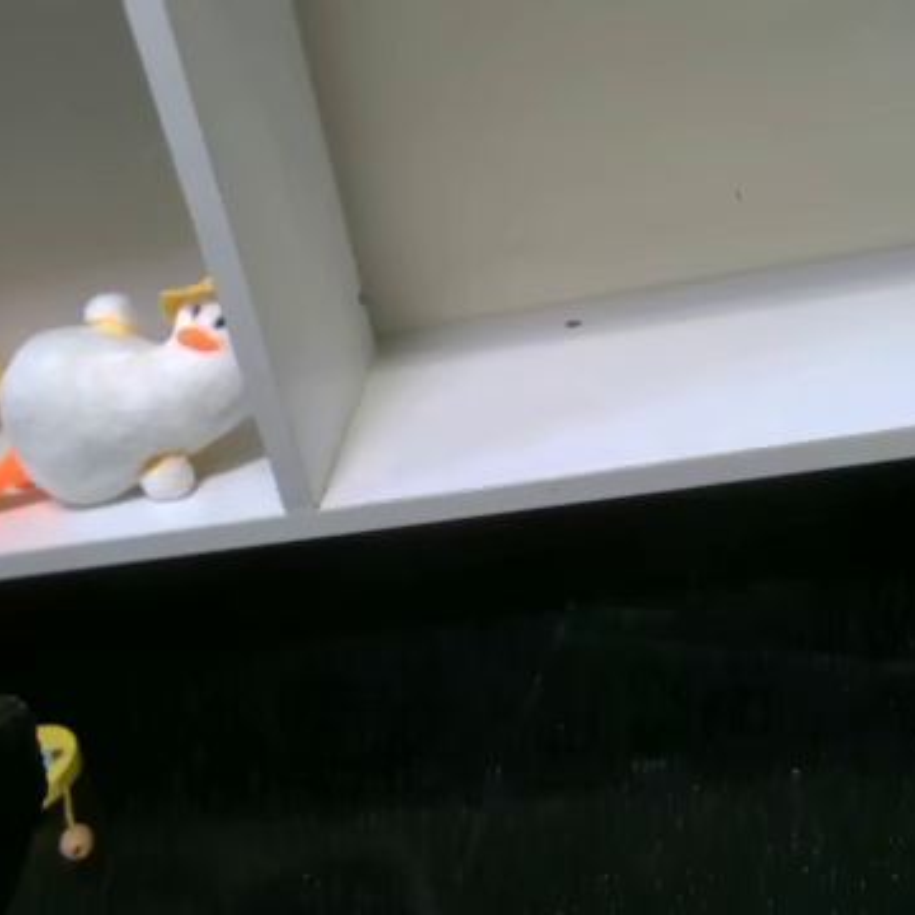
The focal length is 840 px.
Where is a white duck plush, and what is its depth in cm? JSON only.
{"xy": [118, 402], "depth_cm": 33.9}
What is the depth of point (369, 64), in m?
0.429
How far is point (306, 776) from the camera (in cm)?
32.5
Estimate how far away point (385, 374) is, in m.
0.440
